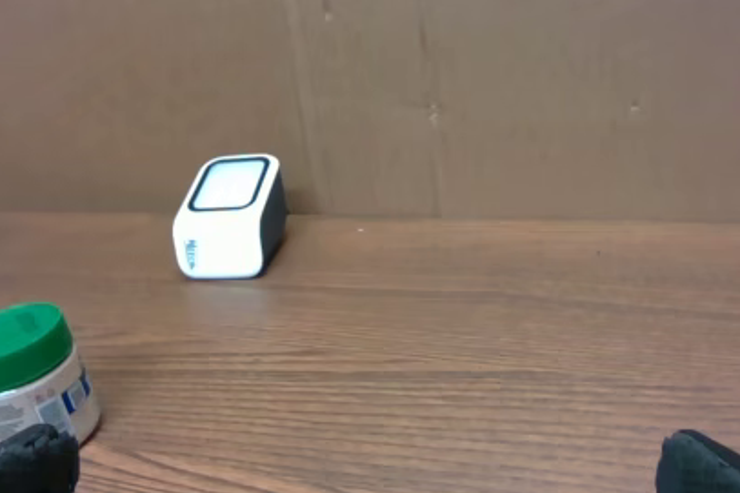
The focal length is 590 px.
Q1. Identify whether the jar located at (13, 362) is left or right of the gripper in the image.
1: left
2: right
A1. 1

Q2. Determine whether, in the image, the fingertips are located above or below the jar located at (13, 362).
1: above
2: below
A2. 2

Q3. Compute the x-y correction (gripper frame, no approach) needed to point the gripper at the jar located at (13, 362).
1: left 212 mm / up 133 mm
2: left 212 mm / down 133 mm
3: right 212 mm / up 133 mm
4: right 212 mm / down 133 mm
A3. 2

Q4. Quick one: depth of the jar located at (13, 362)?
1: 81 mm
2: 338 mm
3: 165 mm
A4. 2

